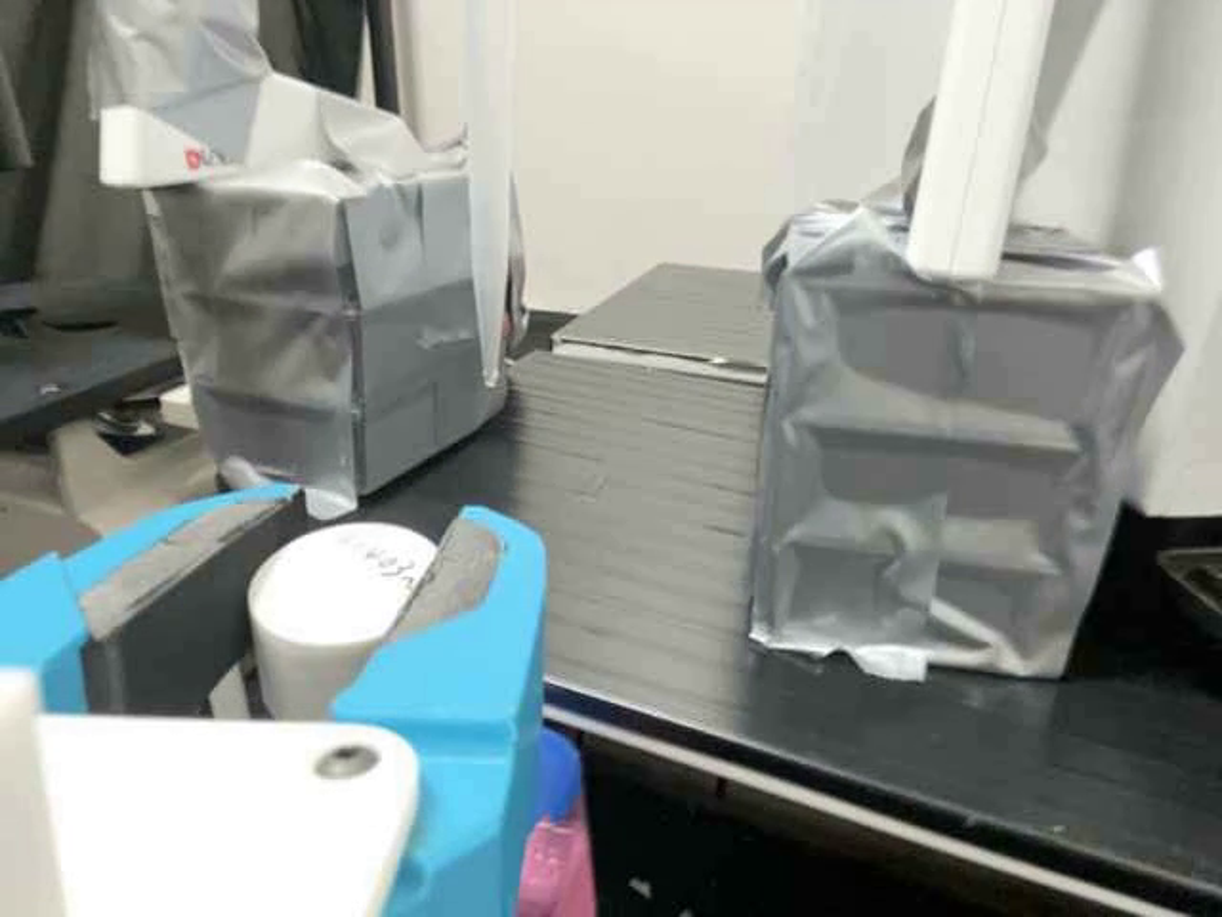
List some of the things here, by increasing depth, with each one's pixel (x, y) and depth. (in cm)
pink bottle: [558, 872]; 21.4 cm
gray plastic-wrapped box: [944, 467]; 21.6 cm
gray plastic-wrapped box: [323, 316]; 29.0 cm
gray flat panel: [688, 312]; 59.3 cm

